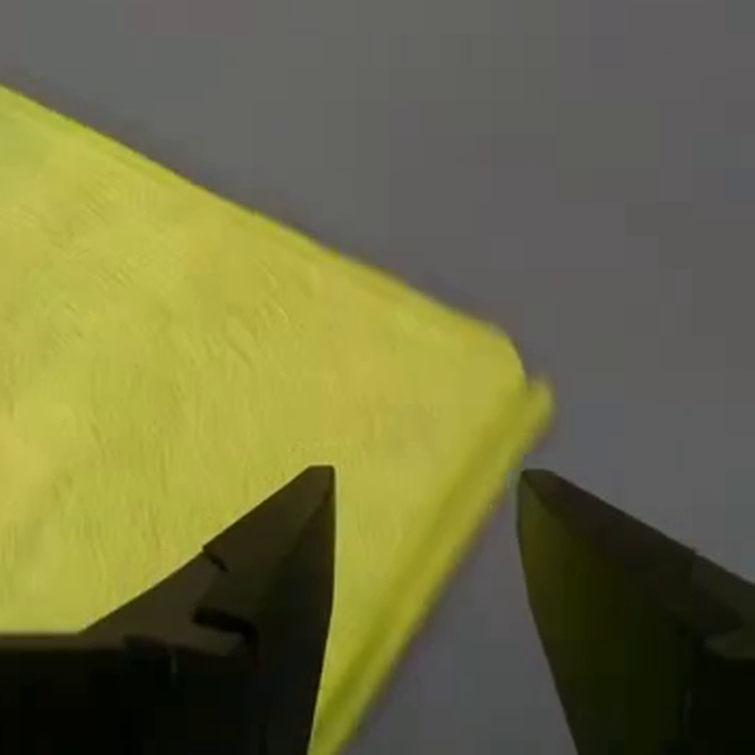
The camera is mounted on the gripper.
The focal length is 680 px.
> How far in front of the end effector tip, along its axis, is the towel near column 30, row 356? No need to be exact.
12 cm
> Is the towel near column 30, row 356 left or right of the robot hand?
Left
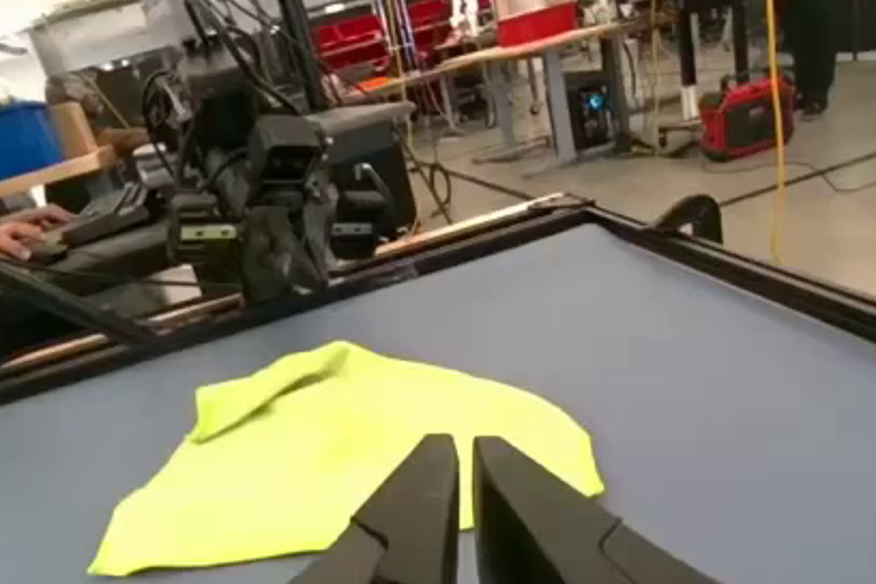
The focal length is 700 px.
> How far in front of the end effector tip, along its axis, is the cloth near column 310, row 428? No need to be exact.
33 cm
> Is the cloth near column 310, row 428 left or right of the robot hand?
Left
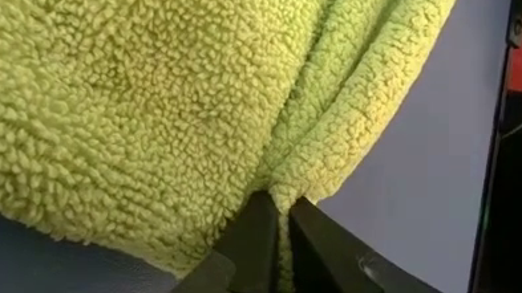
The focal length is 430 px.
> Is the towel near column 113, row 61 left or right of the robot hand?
Left
